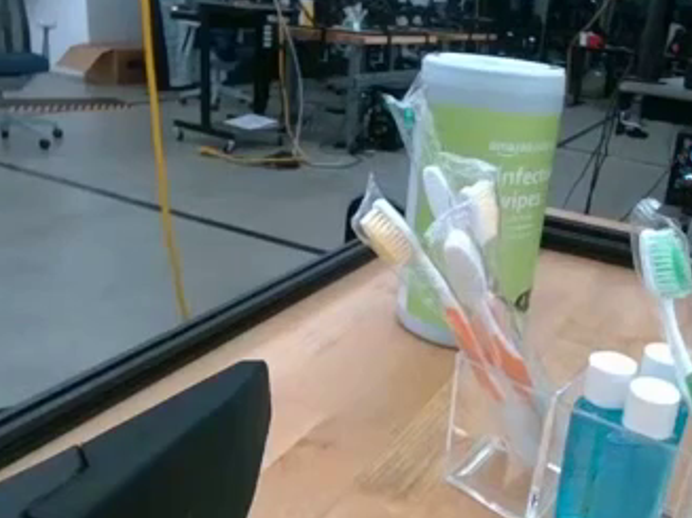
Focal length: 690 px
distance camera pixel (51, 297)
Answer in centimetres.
254.5 centimetres
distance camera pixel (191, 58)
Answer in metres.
5.605 metres
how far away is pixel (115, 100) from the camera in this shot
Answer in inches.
237.1 inches
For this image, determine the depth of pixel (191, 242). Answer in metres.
3.149 metres
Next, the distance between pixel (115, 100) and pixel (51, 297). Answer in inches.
152.8 inches
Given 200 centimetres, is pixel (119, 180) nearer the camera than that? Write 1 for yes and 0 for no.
0
